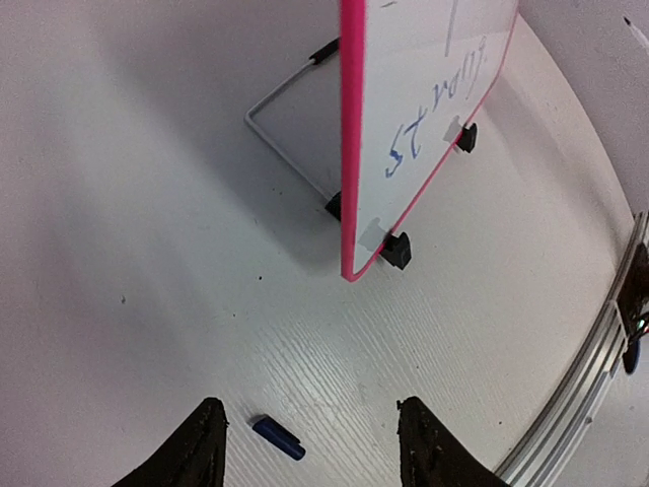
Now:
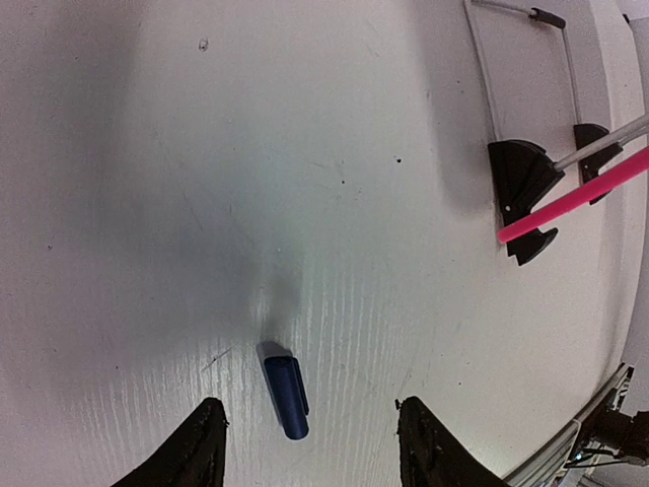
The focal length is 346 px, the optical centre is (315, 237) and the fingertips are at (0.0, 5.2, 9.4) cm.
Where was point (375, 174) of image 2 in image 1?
[250, 296]
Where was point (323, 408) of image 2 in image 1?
[310, 435]
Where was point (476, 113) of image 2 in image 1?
[301, 195]
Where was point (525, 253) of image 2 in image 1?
[399, 258]
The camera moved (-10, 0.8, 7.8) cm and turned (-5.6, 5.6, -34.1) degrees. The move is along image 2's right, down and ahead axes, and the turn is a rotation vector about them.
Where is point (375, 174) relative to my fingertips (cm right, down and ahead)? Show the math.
In image 1: (250, 296)
Lens distortion: small
With the camera's turn undone = (250, 296) rotated by (5.6, -5.6, 34.1) degrees = (204, 207)
Parallax in x = 204 − 375 = -171 px
Pixels from centre = 204 − 315 = -111 px
Depth = (focal length × move right − pixels from centre × move ahead) / parallax = (346 × (-10) − (-111) × 7.8) / (-171) = (-3460 − (-865.8)) / (-171) = -2594.2 / (-171) = 15.2 cm
Right of the camera = (x − centre x) × depth / focal length = (375 − 315) × 15.2 / 346 = 2.6 cm
Down from the camera = (y − centre y) × depth / focal length = (174 − 237) × 15.2 / 346 = -2.8 cm
Offset = (right, down, depth) − fingertips = (2.6, -2.8, 15.2) − (0.0, 5.2, 9.4) = (2.6, -8.0, 5.8) cm
Between the fingers? no
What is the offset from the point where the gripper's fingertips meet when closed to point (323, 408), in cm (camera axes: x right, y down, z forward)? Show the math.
In image 1: (310, 435)
Lens distortion: too large to triangulate
Estimated depth ≈ 15.0 cm
Right of the camera ≈ 0.4 cm
Down from the camera ≈ 8.1 cm
Offset = (right, down, depth) − fingertips = (0.4, 8.1, 15.0) − (0.0, 5.2, 9.4) = (0.4, 2.9, 5.6) cm
Between the fingers? no
